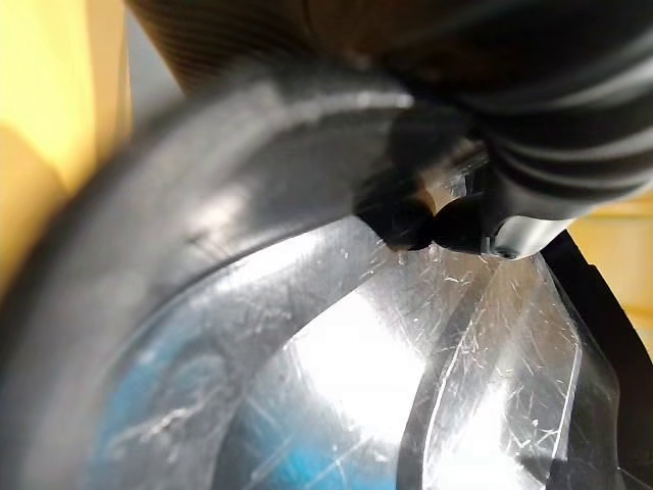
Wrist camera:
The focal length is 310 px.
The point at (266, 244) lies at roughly 3.4 inches from the camera.
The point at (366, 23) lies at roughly 1.7 inches from the camera.
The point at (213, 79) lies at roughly 2.6 inches from the camera.
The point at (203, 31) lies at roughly 2.5 inches from the camera.
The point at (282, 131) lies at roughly 2.4 inches from the camera.
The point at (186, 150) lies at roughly 2.1 inches from the camera.
